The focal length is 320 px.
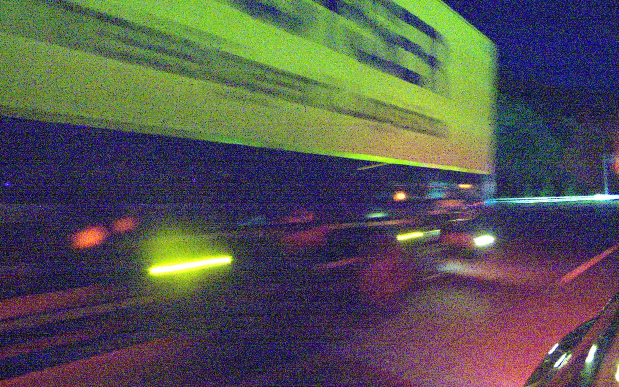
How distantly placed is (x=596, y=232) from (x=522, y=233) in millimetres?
3232

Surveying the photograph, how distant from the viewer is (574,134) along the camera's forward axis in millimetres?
75241

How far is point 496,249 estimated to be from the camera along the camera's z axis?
8.21m

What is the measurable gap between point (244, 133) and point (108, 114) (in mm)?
859

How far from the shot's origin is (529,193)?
1542 inches

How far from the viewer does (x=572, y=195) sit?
146 feet

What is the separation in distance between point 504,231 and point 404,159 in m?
10.8

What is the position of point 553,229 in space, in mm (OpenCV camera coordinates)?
(9769, 1507, 12628)

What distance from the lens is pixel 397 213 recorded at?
4209mm

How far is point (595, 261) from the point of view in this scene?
6995mm

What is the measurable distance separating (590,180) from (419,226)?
74153 millimetres

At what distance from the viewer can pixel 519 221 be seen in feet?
51.6

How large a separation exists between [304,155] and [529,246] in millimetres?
8734

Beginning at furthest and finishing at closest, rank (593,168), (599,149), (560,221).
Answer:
(599,149), (593,168), (560,221)

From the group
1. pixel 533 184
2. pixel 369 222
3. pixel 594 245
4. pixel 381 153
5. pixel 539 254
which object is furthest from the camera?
pixel 533 184

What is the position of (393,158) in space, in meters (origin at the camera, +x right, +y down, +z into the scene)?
(0.95, -0.33, 3.47)

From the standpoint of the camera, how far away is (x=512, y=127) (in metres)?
51.9

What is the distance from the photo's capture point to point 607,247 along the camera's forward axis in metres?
8.59

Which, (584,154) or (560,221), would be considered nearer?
(560,221)

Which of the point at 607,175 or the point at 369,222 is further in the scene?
the point at 607,175

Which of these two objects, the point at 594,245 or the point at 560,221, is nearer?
the point at 594,245

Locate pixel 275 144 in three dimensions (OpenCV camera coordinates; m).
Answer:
(-0.23, -0.33, 2.48)

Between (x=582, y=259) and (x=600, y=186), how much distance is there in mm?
76884
